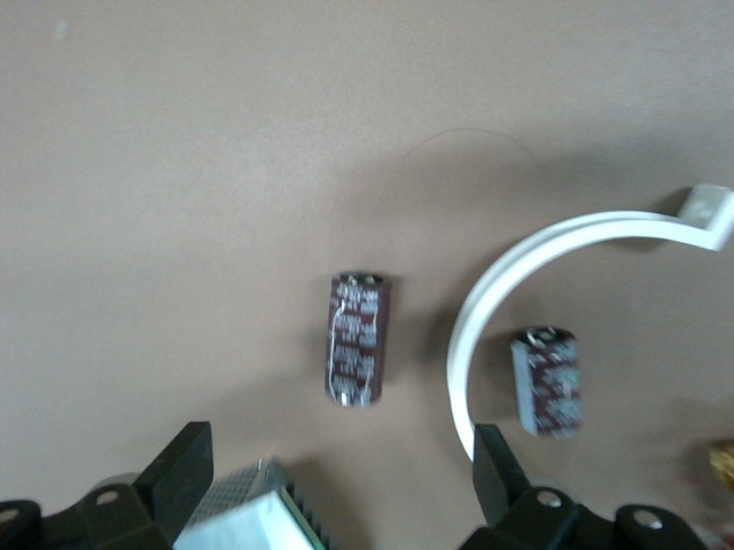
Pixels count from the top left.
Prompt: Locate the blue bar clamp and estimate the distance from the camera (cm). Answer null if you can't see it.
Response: null

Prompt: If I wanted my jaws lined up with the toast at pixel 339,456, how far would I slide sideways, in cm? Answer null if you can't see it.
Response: null

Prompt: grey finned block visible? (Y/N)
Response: Y.

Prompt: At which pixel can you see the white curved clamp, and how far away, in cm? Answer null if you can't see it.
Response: 482,311, 20.6cm

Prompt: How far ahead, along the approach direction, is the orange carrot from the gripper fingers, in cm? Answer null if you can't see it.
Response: null

